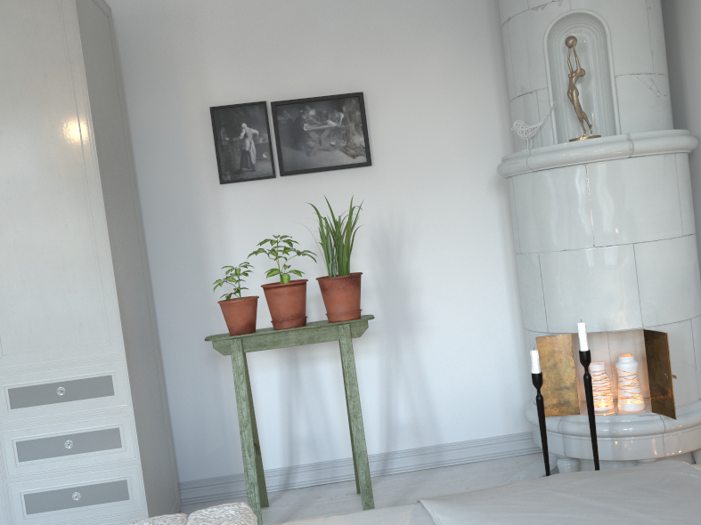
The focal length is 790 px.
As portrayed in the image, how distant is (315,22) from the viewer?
356 centimetres

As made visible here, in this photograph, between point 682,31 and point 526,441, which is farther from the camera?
point 526,441

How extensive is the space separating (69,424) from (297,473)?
1.15 meters

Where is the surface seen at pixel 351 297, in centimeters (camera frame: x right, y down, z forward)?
(0, 14, 307)

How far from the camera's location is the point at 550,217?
2.99m

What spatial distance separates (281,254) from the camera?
357 centimetres

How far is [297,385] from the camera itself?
359cm

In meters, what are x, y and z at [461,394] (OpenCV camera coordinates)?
(0.52, 0.61, 3.64)

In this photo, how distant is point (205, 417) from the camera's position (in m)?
3.57

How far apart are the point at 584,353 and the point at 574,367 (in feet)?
1.01

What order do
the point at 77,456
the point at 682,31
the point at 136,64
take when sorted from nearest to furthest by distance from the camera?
the point at 77,456
the point at 682,31
the point at 136,64

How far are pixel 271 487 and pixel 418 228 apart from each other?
135 cm

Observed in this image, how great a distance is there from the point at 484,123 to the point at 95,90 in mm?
1699

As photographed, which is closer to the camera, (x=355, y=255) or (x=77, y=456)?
(x=77, y=456)

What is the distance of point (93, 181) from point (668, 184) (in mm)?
2077

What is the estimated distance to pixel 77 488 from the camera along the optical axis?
281 cm

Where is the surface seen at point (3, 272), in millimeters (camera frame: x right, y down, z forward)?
(-1211, 36, 2774)

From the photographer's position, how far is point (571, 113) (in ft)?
10.0

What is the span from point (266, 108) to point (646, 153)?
63.8 inches

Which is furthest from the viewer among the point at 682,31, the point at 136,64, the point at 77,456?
the point at 136,64

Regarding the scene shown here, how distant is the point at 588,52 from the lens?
302 cm

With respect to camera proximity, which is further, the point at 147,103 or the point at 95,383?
the point at 147,103

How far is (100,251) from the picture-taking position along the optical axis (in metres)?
2.79
